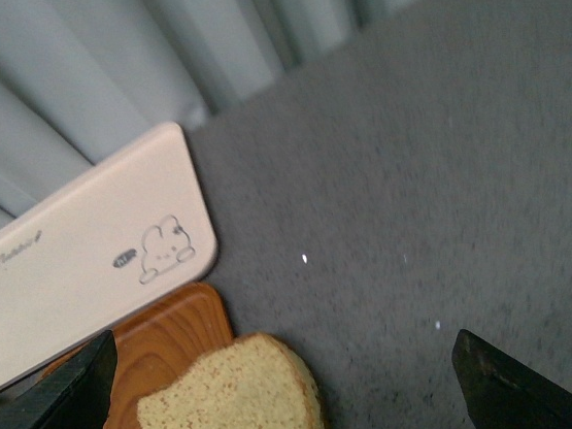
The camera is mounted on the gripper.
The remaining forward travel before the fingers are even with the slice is 10.1 cm.
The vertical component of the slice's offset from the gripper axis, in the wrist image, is 16.8 cm down.
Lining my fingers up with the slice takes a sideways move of 1.1 cm left.
